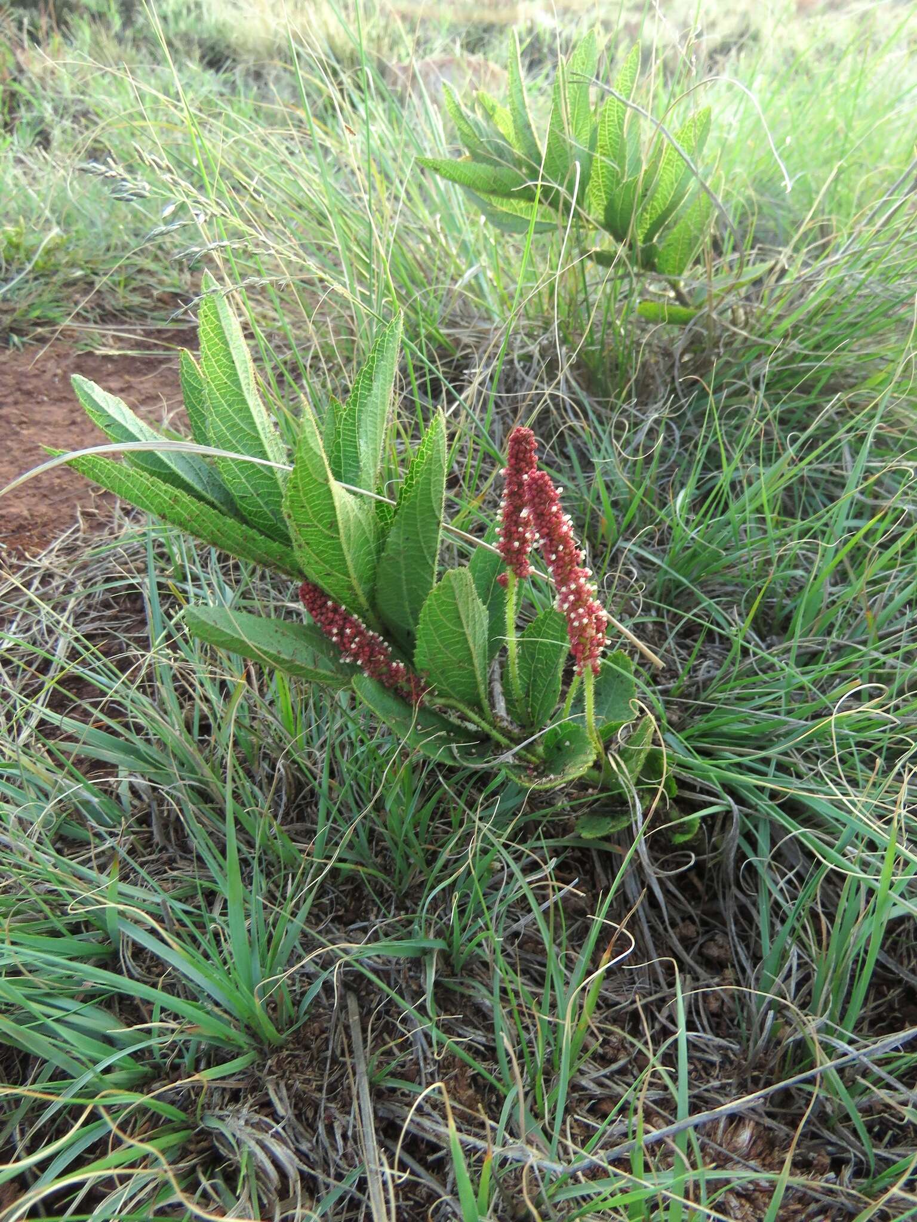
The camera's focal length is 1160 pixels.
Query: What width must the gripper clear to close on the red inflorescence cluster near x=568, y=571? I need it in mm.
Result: ~14 millimetres
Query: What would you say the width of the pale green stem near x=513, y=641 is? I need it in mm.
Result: ~4 millimetres
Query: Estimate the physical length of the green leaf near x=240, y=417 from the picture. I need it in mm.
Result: ~108 millimetres
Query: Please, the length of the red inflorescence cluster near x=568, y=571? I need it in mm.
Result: ~84 millimetres
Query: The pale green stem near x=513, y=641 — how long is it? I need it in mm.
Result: ~58 millimetres
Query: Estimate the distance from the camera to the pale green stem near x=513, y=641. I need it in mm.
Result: ~479 millimetres
